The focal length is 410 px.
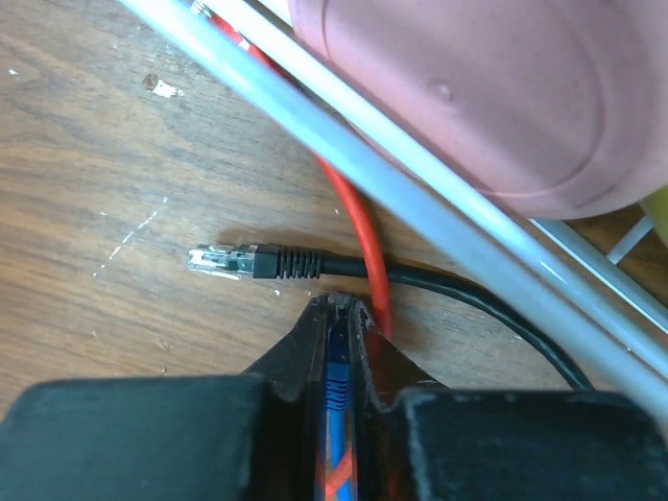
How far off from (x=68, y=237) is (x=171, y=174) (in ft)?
0.16

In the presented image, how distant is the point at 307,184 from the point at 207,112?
4.1 cm

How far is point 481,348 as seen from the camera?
0.15m

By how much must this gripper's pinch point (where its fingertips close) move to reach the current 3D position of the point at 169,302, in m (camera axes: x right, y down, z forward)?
(-0.065, 0.000, 0.008)

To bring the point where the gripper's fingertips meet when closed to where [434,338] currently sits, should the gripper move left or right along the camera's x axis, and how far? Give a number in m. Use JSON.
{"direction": "right", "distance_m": 0.036}

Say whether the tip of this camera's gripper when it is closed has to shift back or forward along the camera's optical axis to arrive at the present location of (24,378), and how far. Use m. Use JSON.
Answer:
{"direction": "forward", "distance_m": 0.022}

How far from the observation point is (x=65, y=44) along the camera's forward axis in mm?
136

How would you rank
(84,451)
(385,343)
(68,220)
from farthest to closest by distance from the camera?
(68,220)
(385,343)
(84,451)

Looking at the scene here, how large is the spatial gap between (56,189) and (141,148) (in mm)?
37

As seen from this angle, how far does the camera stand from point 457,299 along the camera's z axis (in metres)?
0.15

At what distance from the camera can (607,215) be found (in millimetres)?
132

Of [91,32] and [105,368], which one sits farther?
[105,368]

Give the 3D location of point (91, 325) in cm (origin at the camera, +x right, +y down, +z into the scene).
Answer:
(-10.0, 2.7, 16.2)

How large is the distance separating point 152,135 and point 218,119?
0.02 meters

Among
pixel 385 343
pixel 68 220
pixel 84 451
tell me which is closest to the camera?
pixel 84 451

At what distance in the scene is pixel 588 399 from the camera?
0.03 meters

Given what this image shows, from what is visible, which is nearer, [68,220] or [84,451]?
[84,451]

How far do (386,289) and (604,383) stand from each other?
0.297 feet

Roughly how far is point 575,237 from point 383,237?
0.06 metres

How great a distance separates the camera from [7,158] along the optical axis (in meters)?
0.15

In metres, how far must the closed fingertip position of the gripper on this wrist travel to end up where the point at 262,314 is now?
0.03

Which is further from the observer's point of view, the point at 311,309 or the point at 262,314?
the point at 262,314

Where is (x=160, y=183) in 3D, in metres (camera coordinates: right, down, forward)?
(-0.065, -0.026, 0.146)

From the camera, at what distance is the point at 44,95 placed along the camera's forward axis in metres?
0.14

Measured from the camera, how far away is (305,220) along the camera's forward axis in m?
0.14

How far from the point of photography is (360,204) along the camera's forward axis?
0.14m

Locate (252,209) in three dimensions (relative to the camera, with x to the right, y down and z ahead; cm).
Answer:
(-3.2, -1.7, 14.6)
